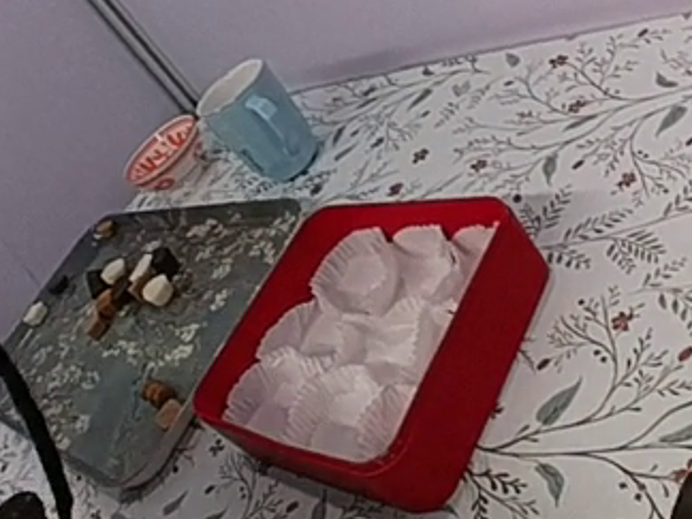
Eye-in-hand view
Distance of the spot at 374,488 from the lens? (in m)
~0.365 m.
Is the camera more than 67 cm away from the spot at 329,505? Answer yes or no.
No.
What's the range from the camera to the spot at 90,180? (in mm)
~993 mm.
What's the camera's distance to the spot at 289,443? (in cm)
~44.8 cm.
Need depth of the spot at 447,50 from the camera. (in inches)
~28.9 in.
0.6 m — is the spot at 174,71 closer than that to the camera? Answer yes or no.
No.
